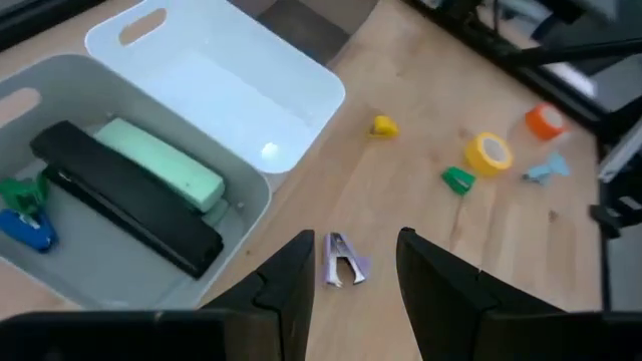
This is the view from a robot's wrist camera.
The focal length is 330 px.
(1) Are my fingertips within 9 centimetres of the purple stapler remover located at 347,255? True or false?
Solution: false
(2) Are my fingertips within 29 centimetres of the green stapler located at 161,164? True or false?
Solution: true
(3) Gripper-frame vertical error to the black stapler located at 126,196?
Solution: down: 3.2 centimetres
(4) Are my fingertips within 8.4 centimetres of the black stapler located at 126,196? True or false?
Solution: false
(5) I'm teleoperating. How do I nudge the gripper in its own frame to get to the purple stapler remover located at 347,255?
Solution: right: 1.2 centimetres, down: 11.5 centimetres and forward: 17.3 centimetres
